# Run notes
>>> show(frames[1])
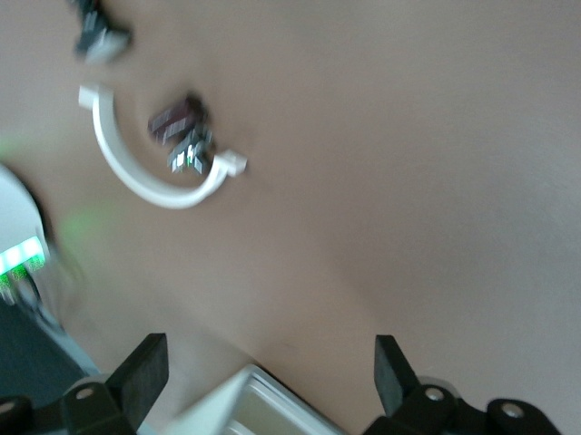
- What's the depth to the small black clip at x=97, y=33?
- 12.8 in.
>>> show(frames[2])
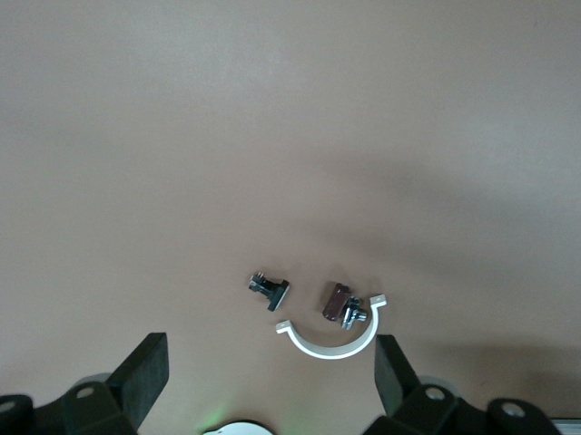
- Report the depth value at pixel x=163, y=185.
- 22.9 in.
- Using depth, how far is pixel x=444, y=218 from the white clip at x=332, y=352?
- 12.1 in.
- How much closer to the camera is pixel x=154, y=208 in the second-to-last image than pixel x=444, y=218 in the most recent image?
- 4.7 in.
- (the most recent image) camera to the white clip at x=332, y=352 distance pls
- 25.1 in.
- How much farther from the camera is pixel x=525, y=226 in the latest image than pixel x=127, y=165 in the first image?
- 6.0 in.
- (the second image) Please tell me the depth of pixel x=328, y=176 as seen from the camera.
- 22.1 in.
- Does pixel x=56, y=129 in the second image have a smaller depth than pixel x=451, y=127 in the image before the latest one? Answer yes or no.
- No.
